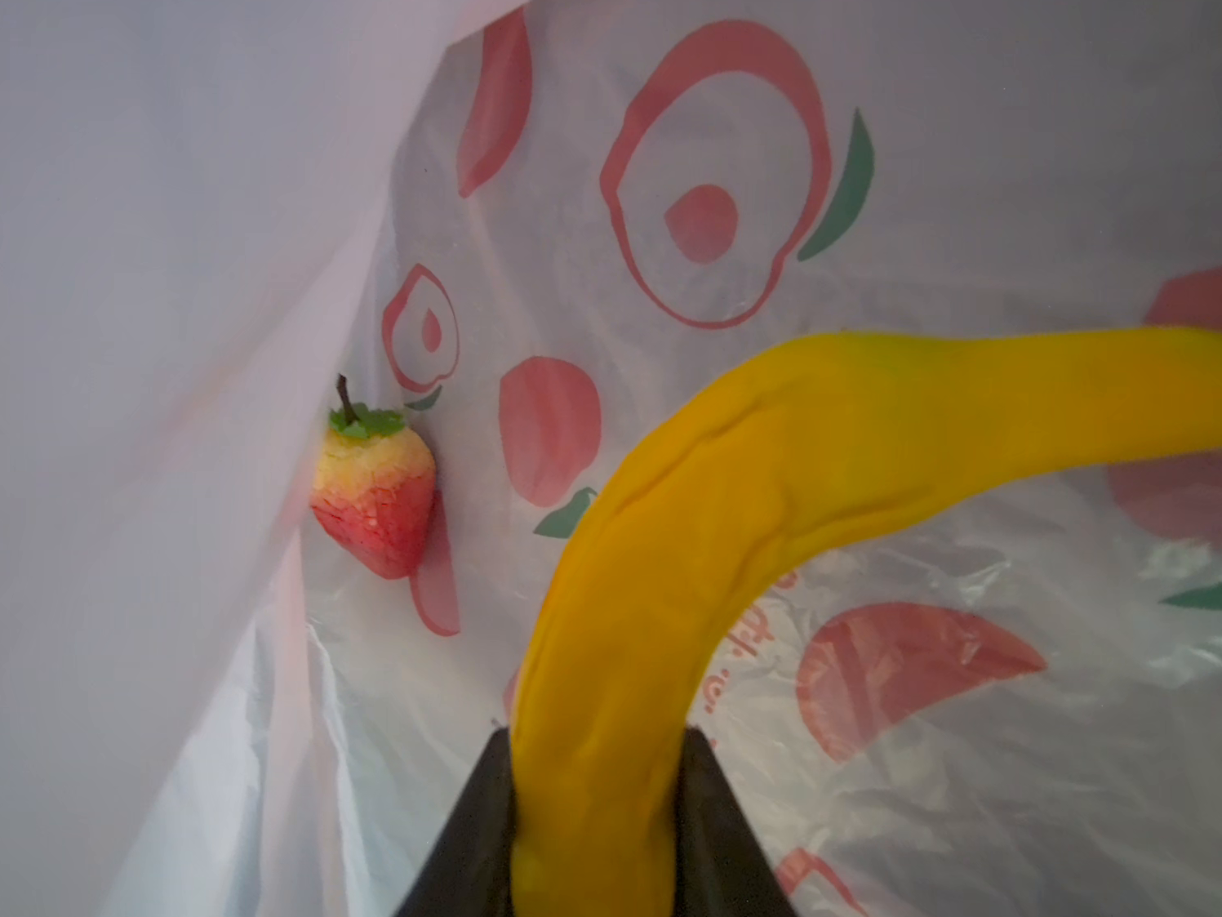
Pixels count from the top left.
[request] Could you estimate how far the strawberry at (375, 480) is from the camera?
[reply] It's 20.9 centimeters away.
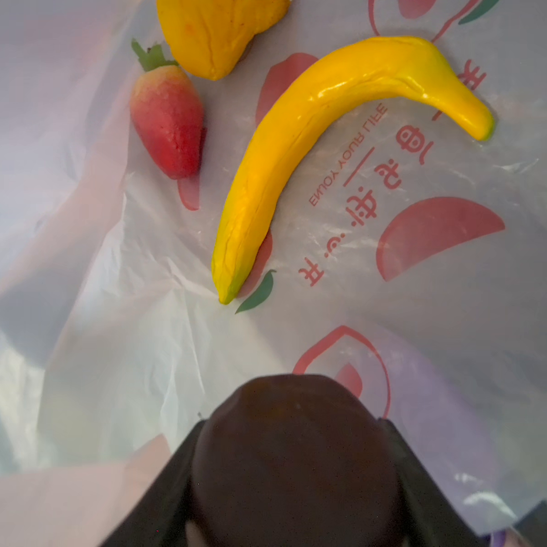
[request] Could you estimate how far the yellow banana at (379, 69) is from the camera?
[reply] It's 15.5 centimeters away.
